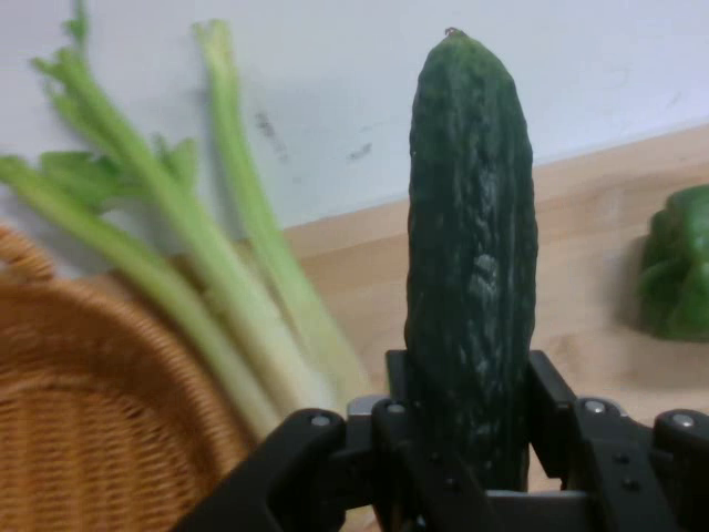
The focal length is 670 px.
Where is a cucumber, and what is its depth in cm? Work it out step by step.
Position in the image: (471, 287)
Opposite edges: (410, 257), (535, 260)
Apparent size = √((535 - 410)² + (260 - 257)²) = 125 px
Real size ≈ 2.9 cm
Depth = focal length × real size / apparent size = 670 × 2.9 / 125 = 15.5 cm
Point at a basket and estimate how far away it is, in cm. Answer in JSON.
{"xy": [119, 432], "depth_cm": 35.6}
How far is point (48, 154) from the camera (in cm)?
41.7
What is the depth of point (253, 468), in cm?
11.4
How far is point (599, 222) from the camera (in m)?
0.348
